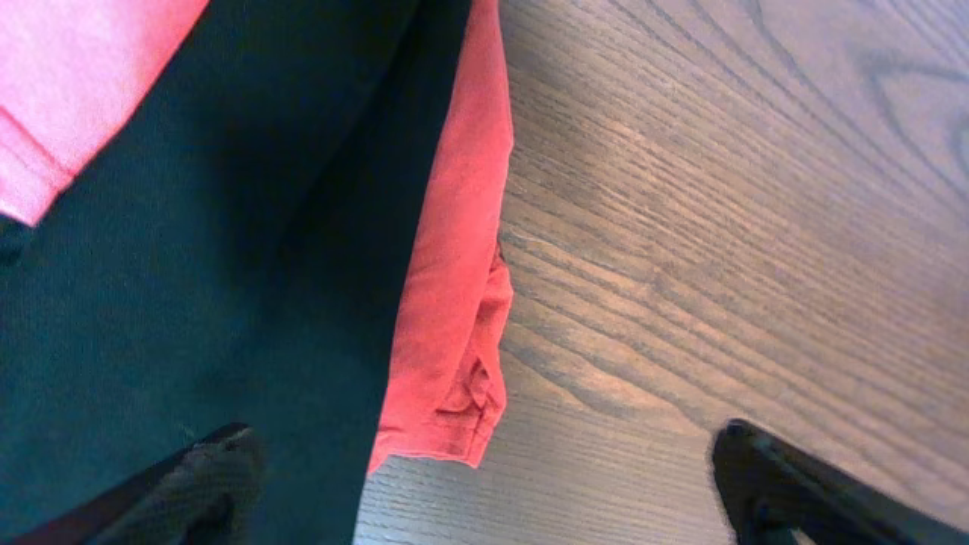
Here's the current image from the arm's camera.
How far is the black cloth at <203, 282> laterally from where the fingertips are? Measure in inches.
Left by 3.7 inches
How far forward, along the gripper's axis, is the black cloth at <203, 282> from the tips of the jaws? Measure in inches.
2.9 inches
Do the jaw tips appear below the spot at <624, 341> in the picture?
Yes
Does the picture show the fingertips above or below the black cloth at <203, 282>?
Below
